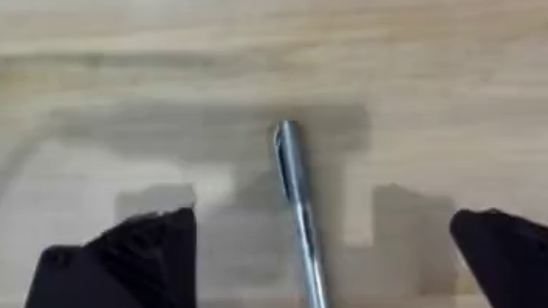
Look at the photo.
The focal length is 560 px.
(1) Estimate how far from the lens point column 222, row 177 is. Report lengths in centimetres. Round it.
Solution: 31 centimetres
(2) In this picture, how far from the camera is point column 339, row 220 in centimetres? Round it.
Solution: 32 centimetres
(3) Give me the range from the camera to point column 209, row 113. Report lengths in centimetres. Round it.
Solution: 31 centimetres
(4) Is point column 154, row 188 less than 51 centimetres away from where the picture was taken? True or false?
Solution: true
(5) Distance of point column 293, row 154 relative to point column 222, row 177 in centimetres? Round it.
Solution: 4 centimetres
